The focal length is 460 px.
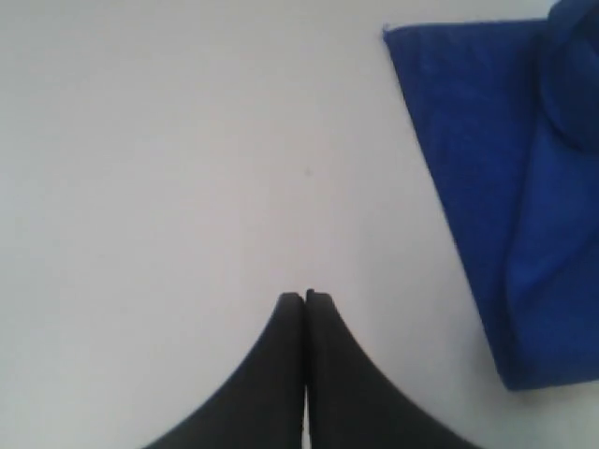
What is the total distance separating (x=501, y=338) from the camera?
0.273 m

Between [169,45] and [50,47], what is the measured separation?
0.291 ft

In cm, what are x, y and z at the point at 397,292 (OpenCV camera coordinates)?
(6.2, 5.5, 28.7)

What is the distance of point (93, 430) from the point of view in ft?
0.768

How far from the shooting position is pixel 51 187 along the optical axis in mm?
298

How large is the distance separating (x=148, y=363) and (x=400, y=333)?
0.144 m

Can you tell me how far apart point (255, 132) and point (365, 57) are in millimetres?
121

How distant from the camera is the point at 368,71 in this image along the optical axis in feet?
1.239

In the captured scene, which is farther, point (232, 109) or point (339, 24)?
point (339, 24)

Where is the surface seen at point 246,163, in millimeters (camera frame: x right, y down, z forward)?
(-36, -29, 323)

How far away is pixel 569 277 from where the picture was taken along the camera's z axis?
0.963 ft

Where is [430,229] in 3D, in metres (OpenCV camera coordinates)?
(0.090, 0.017, 0.311)

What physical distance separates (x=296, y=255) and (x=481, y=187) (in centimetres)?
14.1

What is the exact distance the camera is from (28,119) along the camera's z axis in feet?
1.054

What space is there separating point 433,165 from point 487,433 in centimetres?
17.2

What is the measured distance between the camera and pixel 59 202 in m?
0.293

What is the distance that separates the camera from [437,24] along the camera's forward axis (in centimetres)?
40.8

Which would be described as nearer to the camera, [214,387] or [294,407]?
[294,407]

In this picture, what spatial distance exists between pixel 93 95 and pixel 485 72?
0.306 metres

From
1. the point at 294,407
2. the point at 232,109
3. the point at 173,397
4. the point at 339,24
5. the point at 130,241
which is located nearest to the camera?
the point at 294,407

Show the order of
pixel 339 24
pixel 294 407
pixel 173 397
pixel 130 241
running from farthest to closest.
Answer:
1. pixel 339 24
2. pixel 130 241
3. pixel 173 397
4. pixel 294 407

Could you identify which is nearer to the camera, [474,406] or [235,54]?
[474,406]

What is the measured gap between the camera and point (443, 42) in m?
0.395
